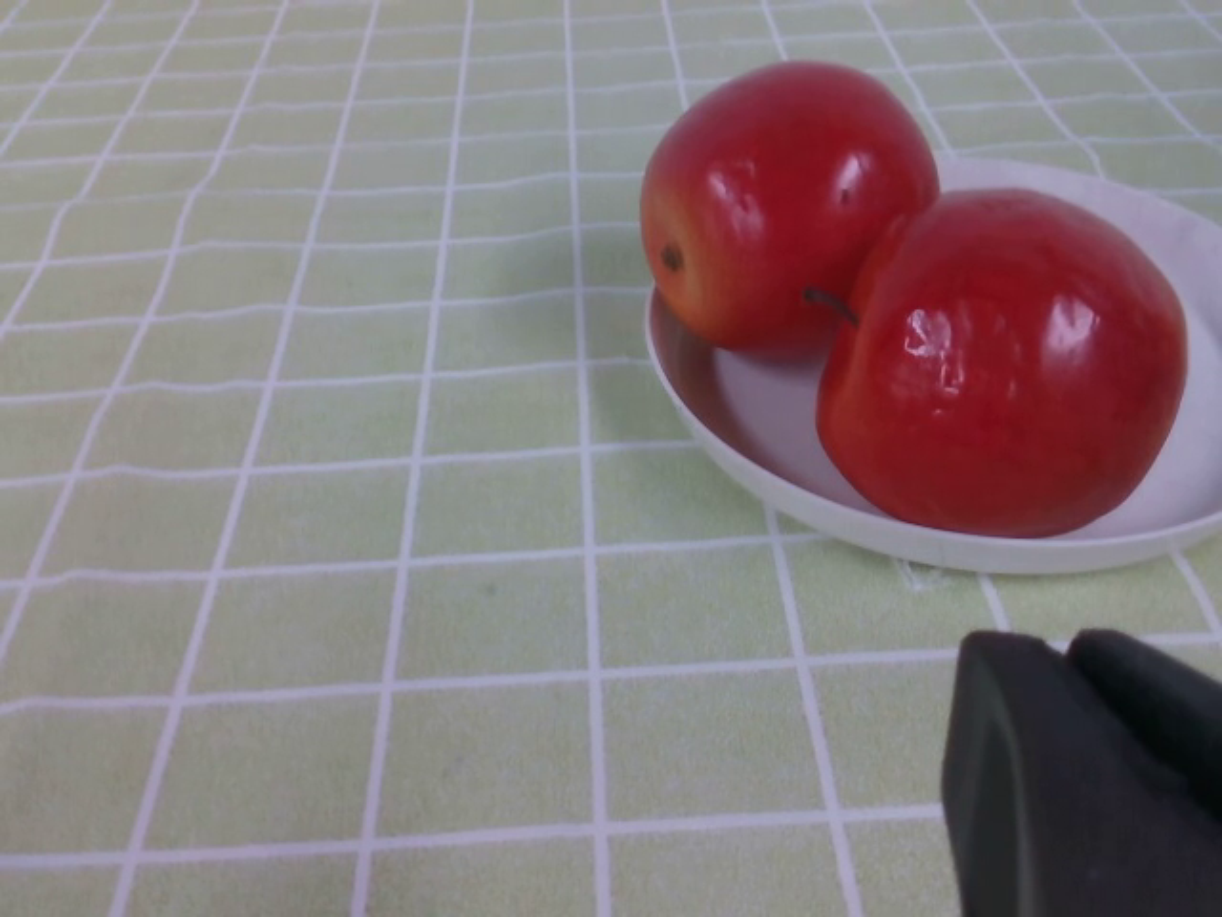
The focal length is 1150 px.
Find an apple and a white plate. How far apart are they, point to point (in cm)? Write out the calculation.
Apple: pixel (1003, 383), depth ≈ 24.4 cm
White plate: pixel (749, 411), depth ≈ 33.0 cm
Gap in the image plane ≈ 4.2 cm
Depth gap = 33.0 - 24.4 = 8.6 cm
Straight-line distance = √(gap in the image plane² + depth gap²) = √(4.2² + 8.6²) = 9.6 cm
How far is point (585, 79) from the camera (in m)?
0.511
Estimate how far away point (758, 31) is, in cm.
53.9
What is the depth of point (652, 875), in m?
0.230
